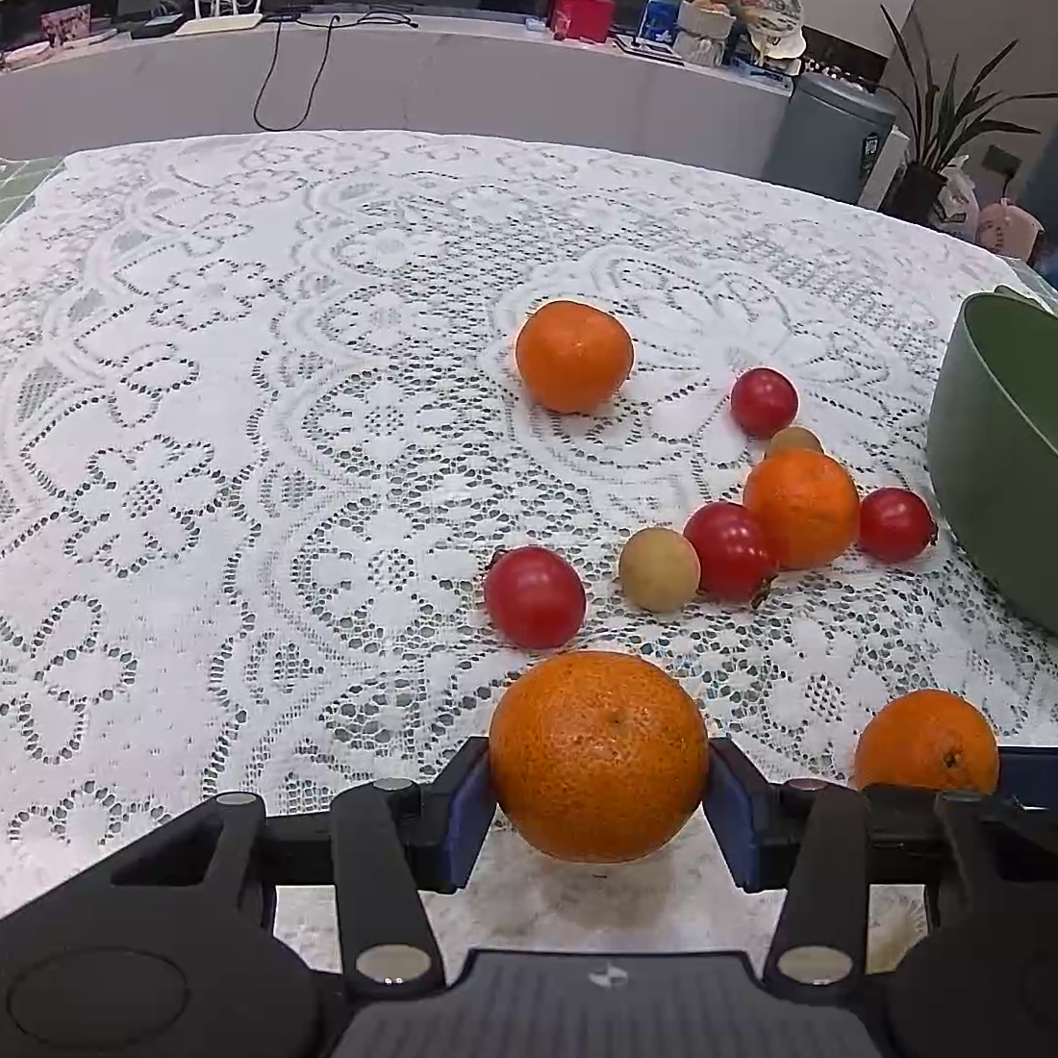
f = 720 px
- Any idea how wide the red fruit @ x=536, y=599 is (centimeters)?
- To fit around the red fruit @ x=536, y=599, the fingers should spread 2.9 cm.
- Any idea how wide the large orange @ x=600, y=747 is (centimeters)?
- To fit around the large orange @ x=600, y=747, the fingers should spread 4.2 cm.
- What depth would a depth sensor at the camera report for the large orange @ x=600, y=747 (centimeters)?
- The camera sees the large orange @ x=600, y=747 at a depth of 12.8 cm.
